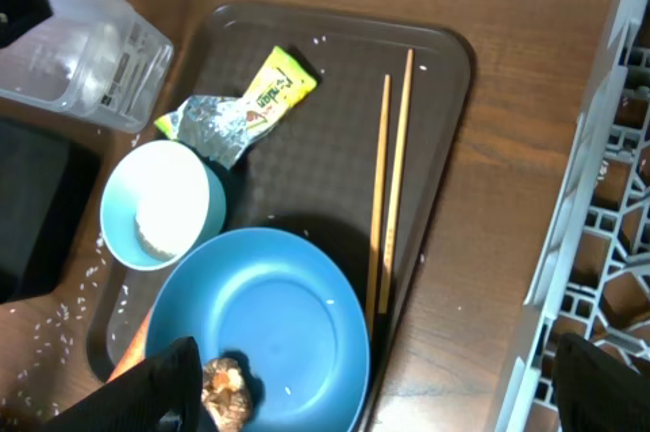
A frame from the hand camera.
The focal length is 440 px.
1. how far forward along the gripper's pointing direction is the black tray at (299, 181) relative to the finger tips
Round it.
about 31 cm
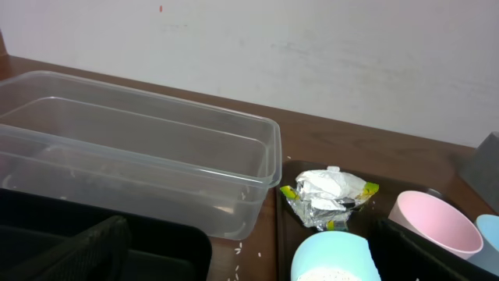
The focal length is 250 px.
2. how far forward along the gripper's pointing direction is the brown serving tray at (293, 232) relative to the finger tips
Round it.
about 15 cm
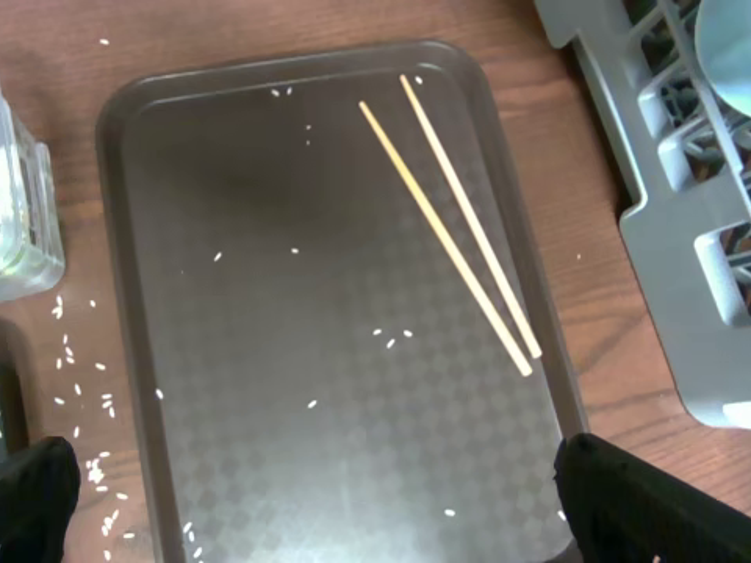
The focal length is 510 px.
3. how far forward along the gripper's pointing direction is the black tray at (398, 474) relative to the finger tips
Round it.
about 18 cm
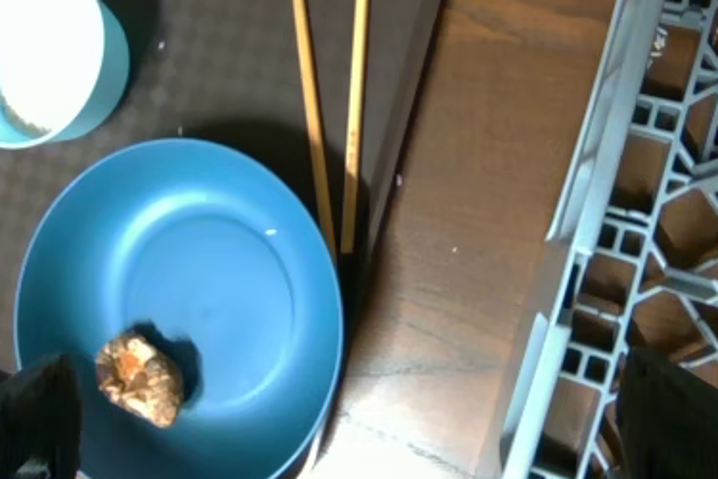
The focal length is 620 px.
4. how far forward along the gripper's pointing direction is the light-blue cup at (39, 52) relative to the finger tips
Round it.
about 34 cm
